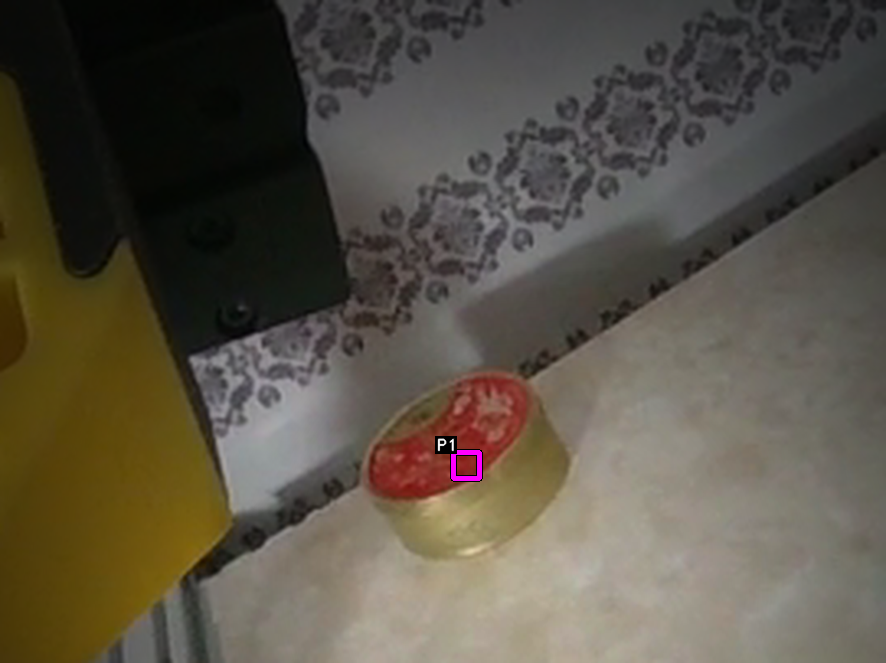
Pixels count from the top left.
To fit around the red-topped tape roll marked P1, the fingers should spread 9.0 cm.
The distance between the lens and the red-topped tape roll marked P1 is 61.7 cm.
